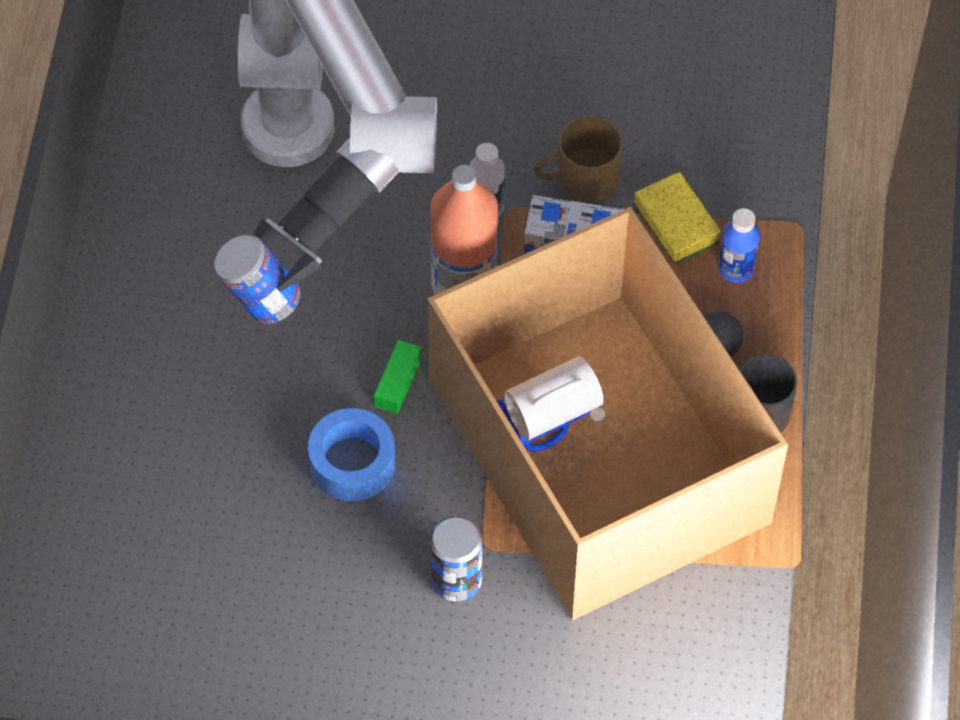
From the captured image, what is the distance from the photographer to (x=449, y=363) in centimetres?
384.0

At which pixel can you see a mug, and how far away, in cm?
(586,158), 417.0 cm

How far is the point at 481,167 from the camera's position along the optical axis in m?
4.03

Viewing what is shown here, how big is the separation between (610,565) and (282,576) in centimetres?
43.9

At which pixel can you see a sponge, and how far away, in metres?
[677, 217], 4.087 metres

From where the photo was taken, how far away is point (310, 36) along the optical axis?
382.9 centimetres

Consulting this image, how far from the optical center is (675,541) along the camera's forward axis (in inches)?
148.51

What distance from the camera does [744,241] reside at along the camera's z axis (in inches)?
157.00

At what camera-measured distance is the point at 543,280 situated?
390.2cm

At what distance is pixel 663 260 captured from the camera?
3830mm

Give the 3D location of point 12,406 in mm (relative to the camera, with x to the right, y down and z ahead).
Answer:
(-609, 61, 3841)

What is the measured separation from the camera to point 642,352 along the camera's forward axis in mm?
4012

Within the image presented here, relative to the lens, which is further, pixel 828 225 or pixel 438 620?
pixel 828 225

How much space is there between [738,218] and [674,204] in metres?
0.15

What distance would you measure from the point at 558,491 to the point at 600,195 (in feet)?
1.54

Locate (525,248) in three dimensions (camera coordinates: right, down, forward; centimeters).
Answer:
(6.2, -15.3, 405.0)

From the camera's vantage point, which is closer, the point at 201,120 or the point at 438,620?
the point at 438,620

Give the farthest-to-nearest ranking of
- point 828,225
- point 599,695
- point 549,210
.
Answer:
point 828,225 → point 549,210 → point 599,695

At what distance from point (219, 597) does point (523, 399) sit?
0.47 metres
